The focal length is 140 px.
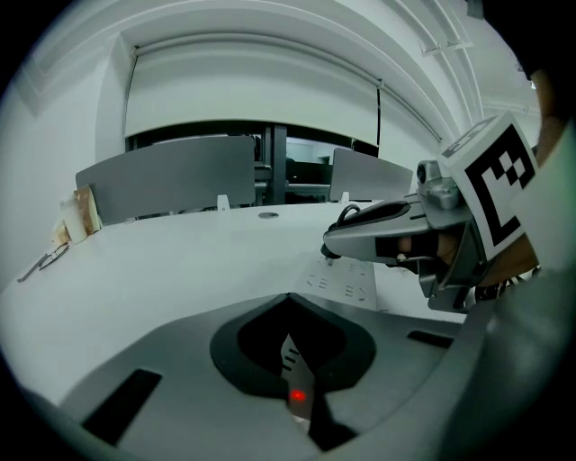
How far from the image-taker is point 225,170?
41.8 centimetres

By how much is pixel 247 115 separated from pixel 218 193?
49.5 cm

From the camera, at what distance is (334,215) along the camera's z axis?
0.466 meters

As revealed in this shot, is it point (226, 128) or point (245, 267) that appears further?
point (226, 128)

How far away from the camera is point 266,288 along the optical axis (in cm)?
16.4

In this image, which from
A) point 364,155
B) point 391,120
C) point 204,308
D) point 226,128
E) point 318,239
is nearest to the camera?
point 204,308

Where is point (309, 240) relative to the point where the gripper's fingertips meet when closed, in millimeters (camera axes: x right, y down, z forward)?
(41, -30, 181)

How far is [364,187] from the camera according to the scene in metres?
0.650

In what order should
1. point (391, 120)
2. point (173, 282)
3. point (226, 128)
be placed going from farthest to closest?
point (391, 120) → point (226, 128) → point (173, 282)

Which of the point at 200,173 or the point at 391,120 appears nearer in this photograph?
the point at 200,173

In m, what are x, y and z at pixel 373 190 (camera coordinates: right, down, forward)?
(0.497, -0.225, 0.679)

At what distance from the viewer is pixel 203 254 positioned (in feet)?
0.735

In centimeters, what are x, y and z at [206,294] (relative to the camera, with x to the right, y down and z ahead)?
(-9.9, 8.1, 14.5)

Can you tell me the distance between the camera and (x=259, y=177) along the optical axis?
2.610ft

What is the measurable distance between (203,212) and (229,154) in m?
0.224

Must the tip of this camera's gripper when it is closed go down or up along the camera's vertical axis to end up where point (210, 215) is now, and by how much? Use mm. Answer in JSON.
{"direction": "up", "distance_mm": 101}

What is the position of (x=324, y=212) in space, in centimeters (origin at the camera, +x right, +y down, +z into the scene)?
(14.3, -6.8, 49.9)

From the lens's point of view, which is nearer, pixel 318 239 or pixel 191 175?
pixel 318 239

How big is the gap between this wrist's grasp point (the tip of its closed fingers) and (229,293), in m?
0.092

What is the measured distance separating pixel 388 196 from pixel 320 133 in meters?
0.613

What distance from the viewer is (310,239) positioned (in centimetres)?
29.6

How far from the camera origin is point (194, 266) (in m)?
0.190

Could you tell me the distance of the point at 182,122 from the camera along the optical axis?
0.482 metres

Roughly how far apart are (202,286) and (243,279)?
57 mm

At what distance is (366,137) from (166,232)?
4.258 feet

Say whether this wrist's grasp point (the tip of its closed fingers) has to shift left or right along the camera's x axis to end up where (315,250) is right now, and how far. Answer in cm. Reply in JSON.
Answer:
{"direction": "right", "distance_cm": 4.8}

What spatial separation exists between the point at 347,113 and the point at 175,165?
105.4cm
